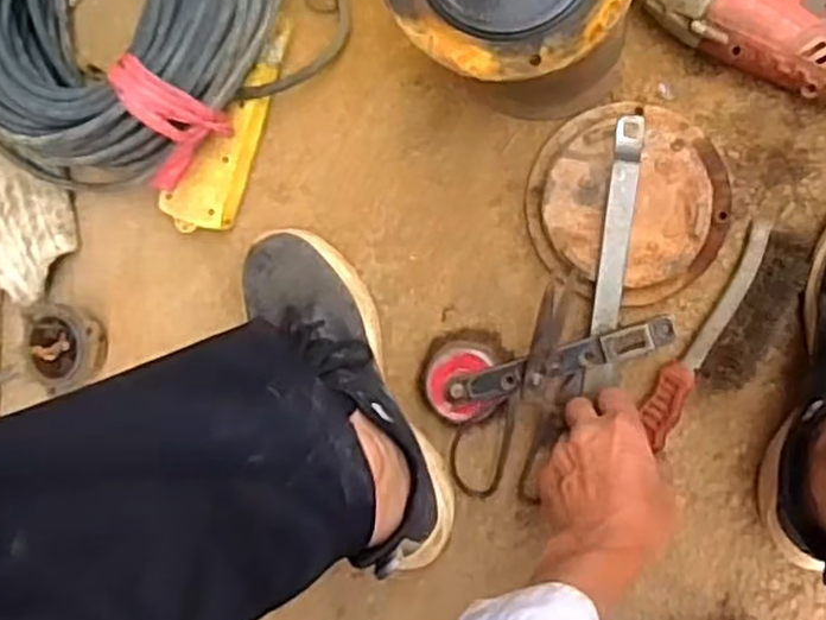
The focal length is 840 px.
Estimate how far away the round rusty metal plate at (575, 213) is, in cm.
64.0
